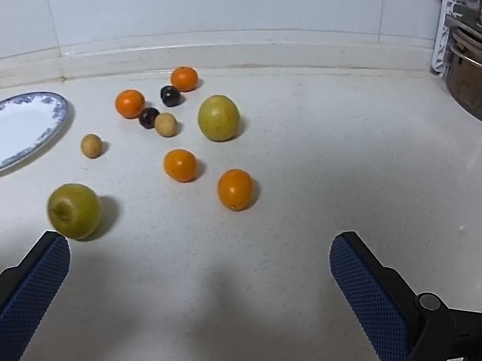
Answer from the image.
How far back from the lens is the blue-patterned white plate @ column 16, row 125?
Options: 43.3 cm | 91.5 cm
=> 43.3 cm
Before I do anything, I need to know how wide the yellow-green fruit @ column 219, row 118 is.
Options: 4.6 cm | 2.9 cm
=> 4.6 cm
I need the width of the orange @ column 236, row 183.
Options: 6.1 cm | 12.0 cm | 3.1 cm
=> 3.1 cm
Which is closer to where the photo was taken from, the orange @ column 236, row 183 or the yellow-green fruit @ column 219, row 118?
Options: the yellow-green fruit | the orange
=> the orange
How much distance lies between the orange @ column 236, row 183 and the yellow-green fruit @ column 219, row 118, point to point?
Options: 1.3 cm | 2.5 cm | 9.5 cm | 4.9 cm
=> 9.5 cm
